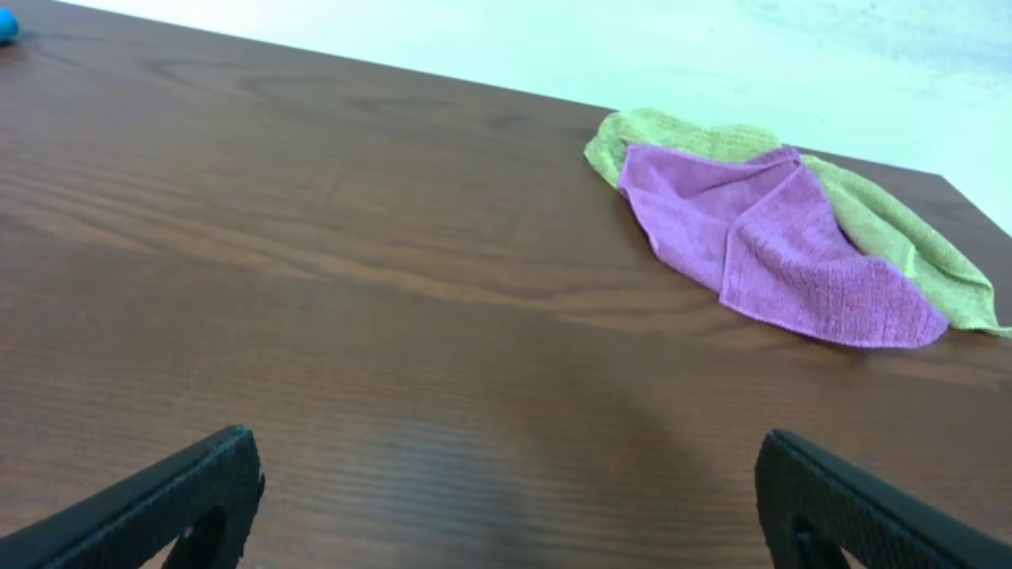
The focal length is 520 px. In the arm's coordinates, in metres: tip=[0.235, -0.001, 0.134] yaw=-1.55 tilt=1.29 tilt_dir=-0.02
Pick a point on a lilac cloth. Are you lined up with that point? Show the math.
Lilac cloth: pixel (736, 218)
Going straight down, the gripper lands: below the image
Gap right in the image ≈ 0.199 m
Gap up in the image ≈ 0.290 m
Image right, in the arm's axes = (cos(yaw), sin(yaw)) = (cos(-1.55), sin(-1.55)) = (0.021, -1.000)
Image up, in the arm's axes = (-sin(yaw), cos(yaw)) = (1.000, 0.021)
Move = gap right × image right + gap up × image up = 0.199 × (0.021, -1.000) + 0.290 × (1.000, 0.021) = (0.294, -0.193) m
Target = tip + move = (0.235, -0.001) + (0.294, -0.193) = (0.529, -0.194) m
Distance to move = √(0.294² + (-0.193)²) = 0.352 m
Lined up (within 0.02 m)? 0.352 ≥ 0.02, so no
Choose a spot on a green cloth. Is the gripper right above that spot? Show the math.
Green cloth: pixel (891, 234)
Going straight down, the gripper lands: below the image
Gap right in the image ≈ 0.298 m
Gap up in the image ≈ 0.259 m
Image right, in the arm's axes = (cos(yaw), sin(yaw)) = (cos(-1.55), sin(-1.55)) = (0.021, -1.000)
Image up, in the arm's axes = (-sin(yaw), cos(yaw)) = (1.000, 0.021)
Move = gap right × image right + gap up × image up = 0.298 × (0.021, -1.000) + 0.259 × (1.000, 0.021) = (0.265, -0.293) m
Target = tip + move = (0.235, -0.001) + (0.265, -0.293) = (0.500, -0.294) m
Distance to move = √(0.265² + (-0.293)²) = 0.395 m
Lined up (within 0.02 m)? 0.395 ≥ 0.02, so no
